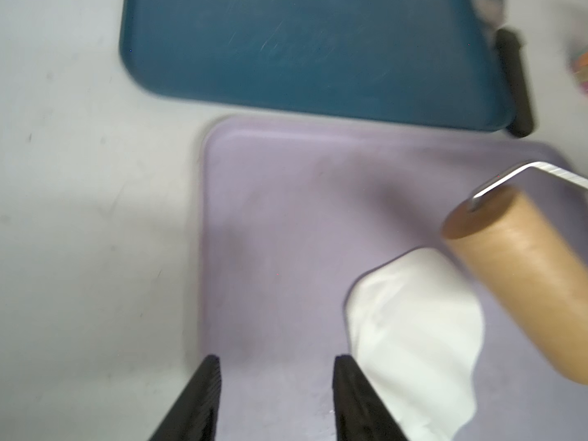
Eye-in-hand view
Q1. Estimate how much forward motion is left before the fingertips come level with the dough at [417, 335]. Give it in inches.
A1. About 3 in.

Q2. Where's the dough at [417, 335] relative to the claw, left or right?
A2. Easy: right.

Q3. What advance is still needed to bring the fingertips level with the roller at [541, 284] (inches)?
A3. The roller at [541, 284]: 2 in.

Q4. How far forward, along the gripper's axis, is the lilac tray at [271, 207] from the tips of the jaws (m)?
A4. Approximately 0.12 m.

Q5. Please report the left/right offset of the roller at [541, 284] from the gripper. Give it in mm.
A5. It's 131 mm right.

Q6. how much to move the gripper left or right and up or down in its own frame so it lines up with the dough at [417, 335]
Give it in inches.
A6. Shift 4 in right and 3 in down.

